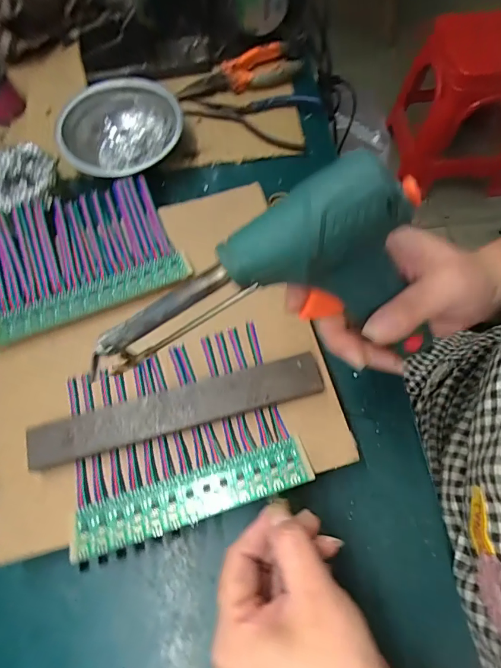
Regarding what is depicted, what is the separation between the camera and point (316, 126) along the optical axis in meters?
0.465

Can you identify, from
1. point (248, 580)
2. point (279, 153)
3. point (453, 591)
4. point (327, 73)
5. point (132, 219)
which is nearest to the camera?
point (248, 580)

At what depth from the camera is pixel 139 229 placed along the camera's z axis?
374 mm

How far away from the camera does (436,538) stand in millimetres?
306

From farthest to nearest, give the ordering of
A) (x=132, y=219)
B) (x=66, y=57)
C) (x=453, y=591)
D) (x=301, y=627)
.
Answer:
(x=66, y=57)
(x=132, y=219)
(x=453, y=591)
(x=301, y=627)

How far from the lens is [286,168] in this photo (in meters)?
0.446

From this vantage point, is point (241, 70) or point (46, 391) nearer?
point (46, 391)

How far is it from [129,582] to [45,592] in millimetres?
62

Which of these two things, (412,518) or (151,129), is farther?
(151,129)

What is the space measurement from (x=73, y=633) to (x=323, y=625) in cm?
19.5

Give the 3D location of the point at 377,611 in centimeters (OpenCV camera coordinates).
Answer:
(8.5, 18.7, 28.1)

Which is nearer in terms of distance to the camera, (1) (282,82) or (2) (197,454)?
(2) (197,454)

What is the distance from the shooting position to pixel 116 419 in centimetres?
29.5

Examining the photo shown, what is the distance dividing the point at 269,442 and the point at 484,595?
150mm

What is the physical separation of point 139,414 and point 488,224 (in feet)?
4.563

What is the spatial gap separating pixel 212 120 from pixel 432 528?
0.450m

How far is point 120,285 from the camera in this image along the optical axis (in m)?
0.350

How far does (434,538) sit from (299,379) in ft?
0.500

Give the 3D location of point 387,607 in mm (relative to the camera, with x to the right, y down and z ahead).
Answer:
(92, 185, 283)

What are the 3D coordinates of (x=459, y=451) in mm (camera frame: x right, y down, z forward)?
(149, 84, 300)

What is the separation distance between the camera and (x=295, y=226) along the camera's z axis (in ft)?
0.631

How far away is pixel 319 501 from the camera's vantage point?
0.317m

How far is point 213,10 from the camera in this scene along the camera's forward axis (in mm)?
453
